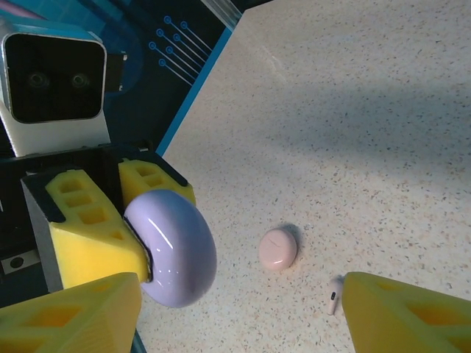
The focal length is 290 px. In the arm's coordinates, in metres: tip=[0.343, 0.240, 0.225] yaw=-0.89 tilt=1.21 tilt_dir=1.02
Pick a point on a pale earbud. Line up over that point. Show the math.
Pale earbud: pixel (335, 294)
Where the gripper would land: (420, 342)
Gap right in the image ≈ -0.056 m
Gap up in the image ≈ 0.043 m
Image right, in the arm's axes = (cos(yaw), sin(yaw)) = (cos(-0.89), sin(-0.89)) = (0.629, -0.777)
Image up, in the arm's axes = (-sin(yaw), cos(yaw)) = (0.777, 0.629)
Move = gap right × image right + gap up × image up = -0.056 × (0.629, -0.777) + 0.043 × (0.777, 0.629) = (-0.002, 0.071) m
Goal = tip + move = (0.343, 0.240) + (-0.002, 0.071) = (0.341, 0.311) m
Length of the move = √((-0.002)² + 0.071²) = 0.071 m
Lined up before moving (within 0.02 m)? 0.071 ≥ 0.02, so no
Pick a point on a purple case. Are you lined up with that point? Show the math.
Purple case: pixel (173, 246)
Where the gripper would land: (420, 342)
Gap right in the image ≈ -0.021 m
Gap up in the image ≈ 0.016 m
Image right, in the arm's axes = (cos(yaw), sin(yaw)) = (cos(-0.89), sin(-0.89)) = (0.629, -0.777)
Image up, in the arm's axes = (-sin(yaw), cos(yaw)) = (0.777, 0.629)
Move = gap right × image right + gap up × image up = -0.021 × (0.629, -0.777) + 0.016 × (0.777, 0.629) = (-0.001, 0.026) m
Goal = tip + move = (0.343, 0.240) + (-0.001, 0.026) = (0.342, 0.266) m
Length of the move = √((-0.001)² + 0.026²) = 0.026 m
Lined up (within 0.02 m)? 0.026 ≥ 0.02, so no
